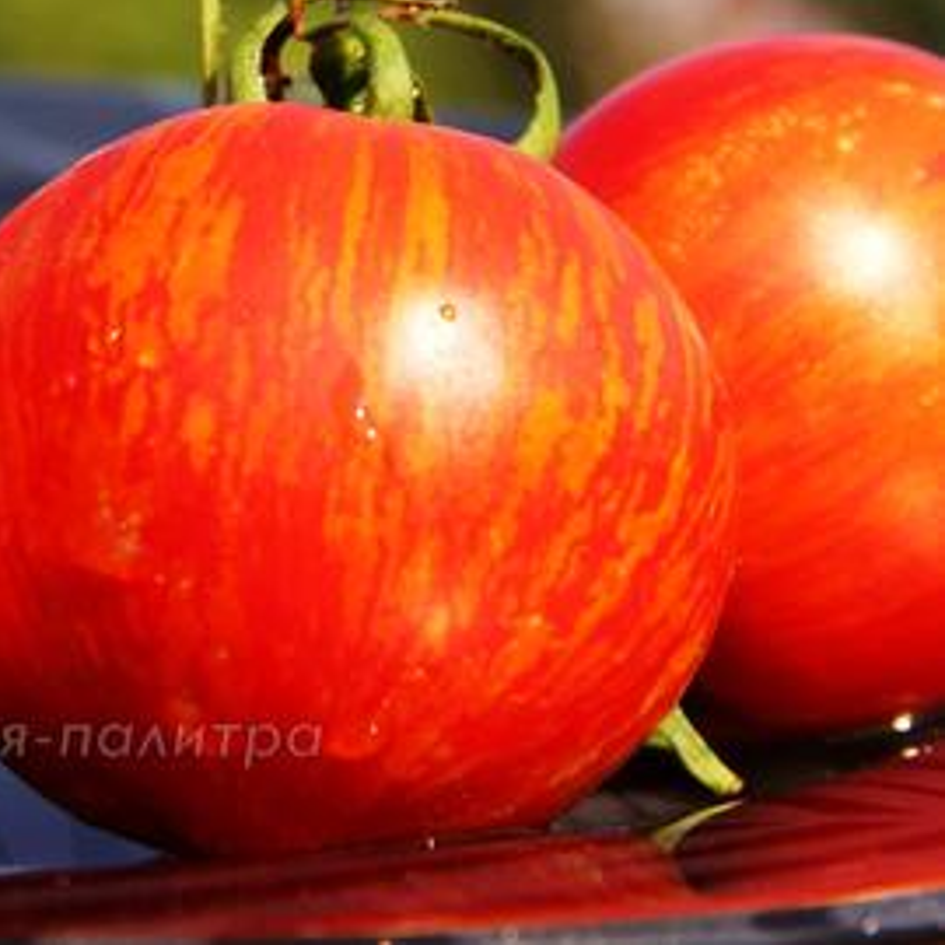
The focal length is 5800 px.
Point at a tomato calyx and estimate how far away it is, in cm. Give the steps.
Location: (358, 50)
Edge pixels: (204, 26), (554, 82)
Apparent size = √((554 - 204)² + (82 - 26)²) = 354 px
Physical size ≈ 2.6 cm
Depth = focal length · physical size / apparent size = 5800 · 2.6 / 354 = 42.6 cm
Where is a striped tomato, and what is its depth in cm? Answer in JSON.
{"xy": [316, 488], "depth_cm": 39.7}
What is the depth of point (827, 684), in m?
0.457
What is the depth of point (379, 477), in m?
0.398
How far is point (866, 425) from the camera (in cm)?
44.3
